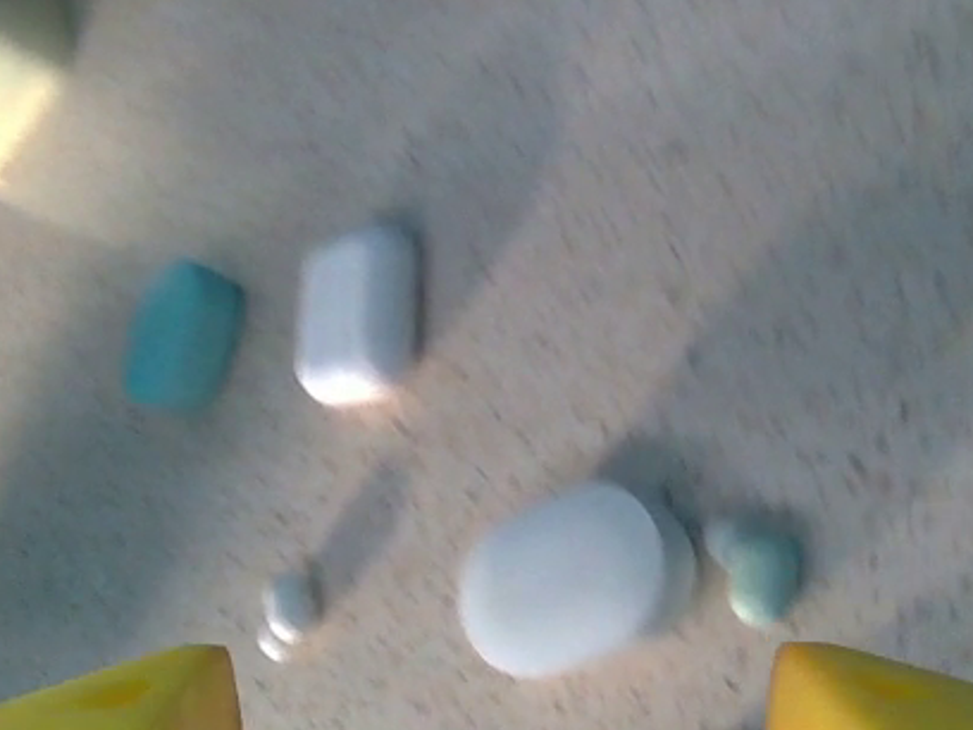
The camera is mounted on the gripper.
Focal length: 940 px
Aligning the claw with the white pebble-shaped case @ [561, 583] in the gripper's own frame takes 0.6 inches right and 3.0 inches down.
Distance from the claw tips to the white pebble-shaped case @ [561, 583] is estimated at 5.2 inches.
